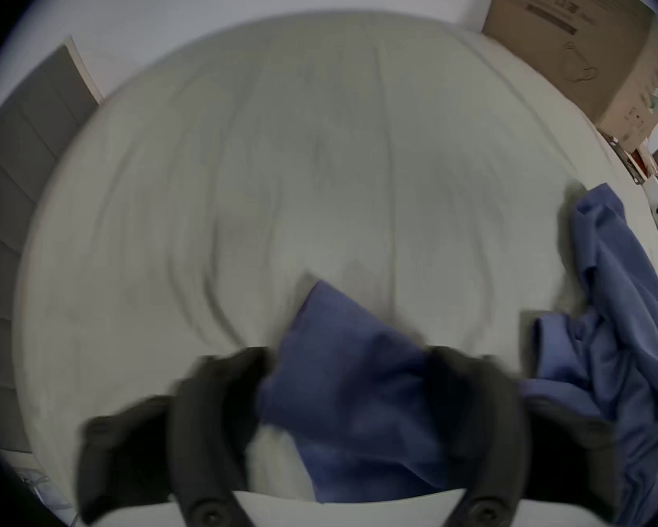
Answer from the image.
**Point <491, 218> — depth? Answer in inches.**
The estimated depth of point <491, 218> from the camera is 4.7 inches.

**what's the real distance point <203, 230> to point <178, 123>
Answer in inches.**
Point <203, 230> and point <178, 123> sit about 7.1 inches from each other.

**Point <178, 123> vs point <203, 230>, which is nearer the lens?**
For point <178, 123> versus point <203, 230>, closer to the camera is point <203, 230>.

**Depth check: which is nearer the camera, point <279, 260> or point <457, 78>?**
Point <279, 260> and point <457, 78> differ in depth, and the closer of them is point <279, 260>.

